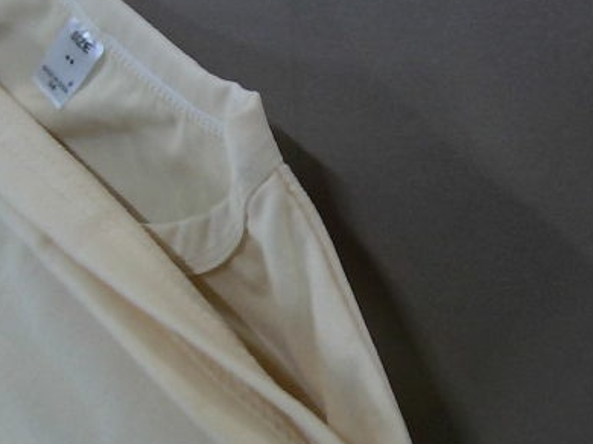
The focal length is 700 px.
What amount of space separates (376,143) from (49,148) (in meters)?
0.112

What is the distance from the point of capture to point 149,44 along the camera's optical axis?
22.9 centimetres

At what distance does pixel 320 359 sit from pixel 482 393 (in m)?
0.047

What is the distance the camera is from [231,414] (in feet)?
0.633

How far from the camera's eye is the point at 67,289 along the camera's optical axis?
0.237 m

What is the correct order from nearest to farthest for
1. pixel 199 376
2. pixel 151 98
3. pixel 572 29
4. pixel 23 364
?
1. pixel 572 29
2. pixel 199 376
3. pixel 151 98
4. pixel 23 364

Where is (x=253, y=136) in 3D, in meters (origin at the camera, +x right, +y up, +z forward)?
(-0.012, 0.025, 0.206)

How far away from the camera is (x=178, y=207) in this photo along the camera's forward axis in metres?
0.224

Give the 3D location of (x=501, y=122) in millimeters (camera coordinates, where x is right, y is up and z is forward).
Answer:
(56, 27, 188)

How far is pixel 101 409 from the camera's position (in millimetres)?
232

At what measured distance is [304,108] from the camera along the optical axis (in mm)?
213

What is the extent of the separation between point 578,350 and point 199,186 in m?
0.121

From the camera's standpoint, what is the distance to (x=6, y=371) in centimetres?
25.5

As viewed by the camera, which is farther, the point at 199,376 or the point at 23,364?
the point at 23,364

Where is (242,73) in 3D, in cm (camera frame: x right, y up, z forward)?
(-1.6, 4.6, 22.1)

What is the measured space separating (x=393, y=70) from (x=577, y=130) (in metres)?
0.054

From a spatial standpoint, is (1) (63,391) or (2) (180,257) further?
(1) (63,391)

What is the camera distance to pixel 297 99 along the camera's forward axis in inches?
8.42

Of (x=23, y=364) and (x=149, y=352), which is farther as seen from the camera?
(x=23, y=364)

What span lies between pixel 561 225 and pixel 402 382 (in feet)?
0.209

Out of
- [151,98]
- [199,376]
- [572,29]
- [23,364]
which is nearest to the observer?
[572,29]

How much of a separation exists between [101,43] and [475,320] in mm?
149

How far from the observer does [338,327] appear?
184mm
